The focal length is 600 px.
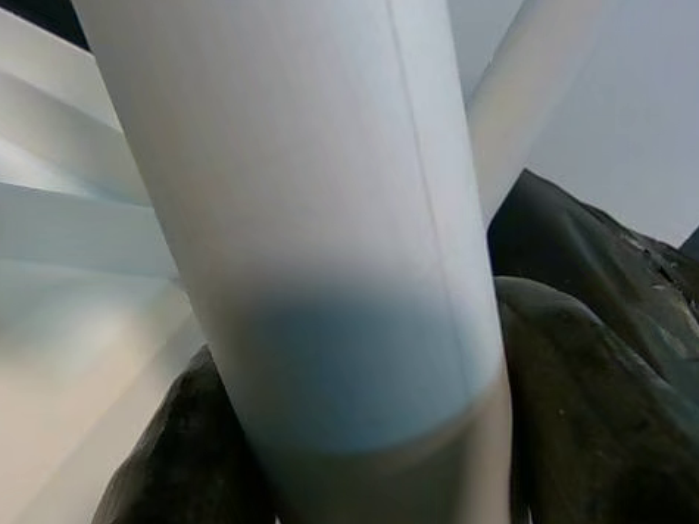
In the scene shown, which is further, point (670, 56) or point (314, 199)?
point (670, 56)

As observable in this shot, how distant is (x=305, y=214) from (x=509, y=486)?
4.1cm

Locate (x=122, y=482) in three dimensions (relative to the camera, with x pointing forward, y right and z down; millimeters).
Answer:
(61, -24, 23)

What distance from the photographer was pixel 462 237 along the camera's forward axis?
6.2cm

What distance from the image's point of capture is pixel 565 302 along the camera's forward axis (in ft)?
0.249

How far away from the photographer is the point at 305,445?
6.4 cm

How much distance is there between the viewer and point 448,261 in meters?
0.061

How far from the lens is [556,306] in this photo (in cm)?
7.5

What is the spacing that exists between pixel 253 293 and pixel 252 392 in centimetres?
1.2

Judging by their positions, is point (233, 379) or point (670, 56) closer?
point (233, 379)

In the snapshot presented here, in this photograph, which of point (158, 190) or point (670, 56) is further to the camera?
point (670, 56)

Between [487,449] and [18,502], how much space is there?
151 millimetres

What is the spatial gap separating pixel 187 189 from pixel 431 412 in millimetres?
34

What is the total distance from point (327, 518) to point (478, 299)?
0.100ft

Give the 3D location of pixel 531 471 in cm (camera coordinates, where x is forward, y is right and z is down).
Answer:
(6.8, 2.0, 2.3)

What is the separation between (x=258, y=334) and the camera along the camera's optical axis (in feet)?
0.196

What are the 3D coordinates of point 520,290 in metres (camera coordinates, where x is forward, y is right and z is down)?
(0.080, 0.022, 0.004)

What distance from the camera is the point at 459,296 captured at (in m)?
0.062

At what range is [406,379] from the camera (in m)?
0.061

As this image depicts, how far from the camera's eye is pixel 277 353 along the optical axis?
6.0 cm
